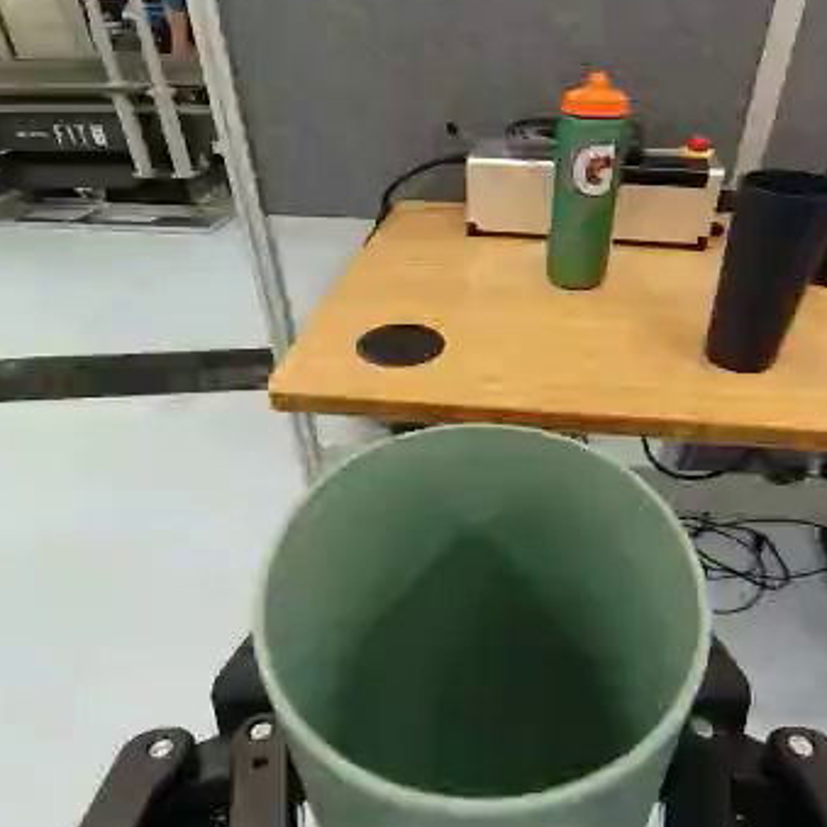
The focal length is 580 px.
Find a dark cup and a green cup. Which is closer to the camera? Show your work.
Dark cup: pixel (786, 218), depth ≈ 47.5 cm
Green cup: pixel (481, 603), depth ≈ 15.2 cm
Comparison: 15.2 < 47.5
Closer: green cup
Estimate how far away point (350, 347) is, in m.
0.616
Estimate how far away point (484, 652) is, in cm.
16.2
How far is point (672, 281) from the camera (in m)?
0.752
